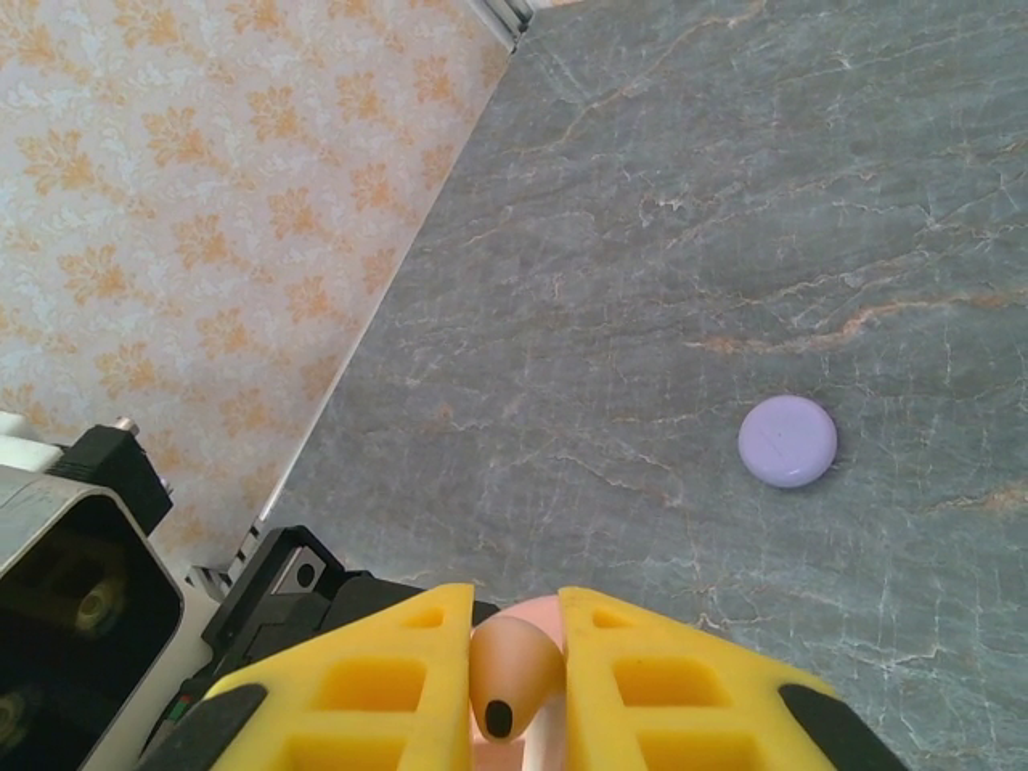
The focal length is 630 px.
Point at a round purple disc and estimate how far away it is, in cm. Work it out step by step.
Location: (787, 434)
Edge pixels: (787, 395), (787, 487)
Apparent size = 487 - 395 = 92 px
Real size ≈ 4.8 cm
Depth = focal length · real size / apparent size = 630 · 4.8 / 92 = 32.9 cm
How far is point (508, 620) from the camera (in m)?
0.093
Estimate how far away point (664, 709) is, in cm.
5.9
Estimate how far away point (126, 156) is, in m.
0.547
